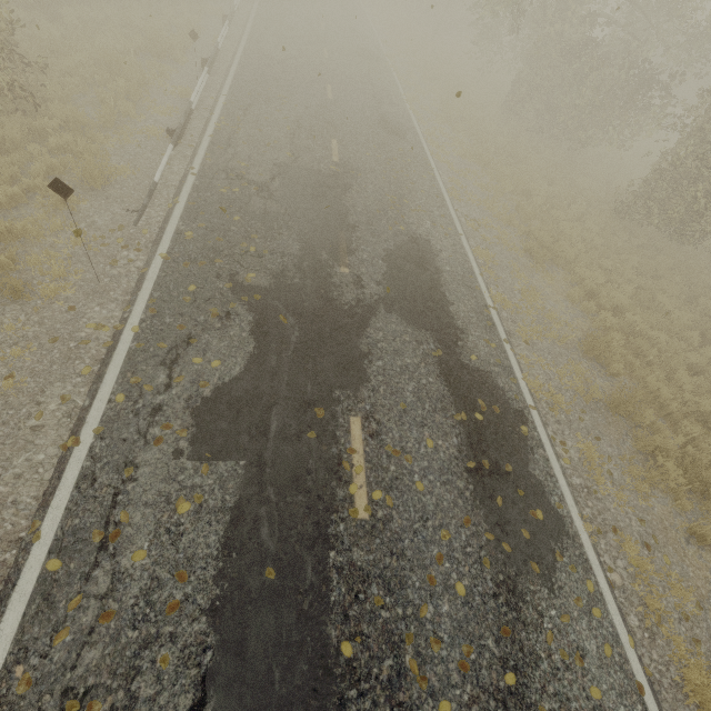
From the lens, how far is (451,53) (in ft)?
79.2

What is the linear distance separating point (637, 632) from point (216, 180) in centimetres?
1167

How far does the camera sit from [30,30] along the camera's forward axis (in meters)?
10.9

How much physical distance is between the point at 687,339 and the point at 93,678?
13986 millimetres

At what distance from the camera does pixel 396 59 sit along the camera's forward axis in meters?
20.7

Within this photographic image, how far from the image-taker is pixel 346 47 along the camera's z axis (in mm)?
18547

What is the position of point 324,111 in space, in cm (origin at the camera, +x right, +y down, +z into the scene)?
(-109, -873, 1273)

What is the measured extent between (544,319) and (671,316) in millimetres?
4271

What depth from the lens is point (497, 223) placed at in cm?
1152

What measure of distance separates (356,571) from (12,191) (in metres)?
9.06

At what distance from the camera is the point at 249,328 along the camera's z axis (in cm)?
624

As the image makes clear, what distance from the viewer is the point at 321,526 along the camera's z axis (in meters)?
4.61

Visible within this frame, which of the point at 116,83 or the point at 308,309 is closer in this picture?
the point at 308,309

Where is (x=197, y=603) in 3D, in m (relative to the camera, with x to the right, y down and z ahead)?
(-1.72, 2.70, 3.87)

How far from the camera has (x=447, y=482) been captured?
17.8ft

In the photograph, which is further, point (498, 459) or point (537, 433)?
point (537, 433)

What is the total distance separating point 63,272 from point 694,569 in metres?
11.8

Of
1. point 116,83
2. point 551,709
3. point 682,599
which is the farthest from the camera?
point 116,83

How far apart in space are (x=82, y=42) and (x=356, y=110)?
29.7ft

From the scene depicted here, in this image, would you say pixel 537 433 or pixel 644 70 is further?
pixel 644 70

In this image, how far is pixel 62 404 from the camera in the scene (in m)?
4.94

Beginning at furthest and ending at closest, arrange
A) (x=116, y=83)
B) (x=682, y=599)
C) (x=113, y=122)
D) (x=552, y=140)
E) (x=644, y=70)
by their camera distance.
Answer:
(x=552, y=140)
(x=644, y=70)
(x=116, y=83)
(x=113, y=122)
(x=682, y=599)

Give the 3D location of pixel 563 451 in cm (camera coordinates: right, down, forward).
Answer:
(385, 177, 657)
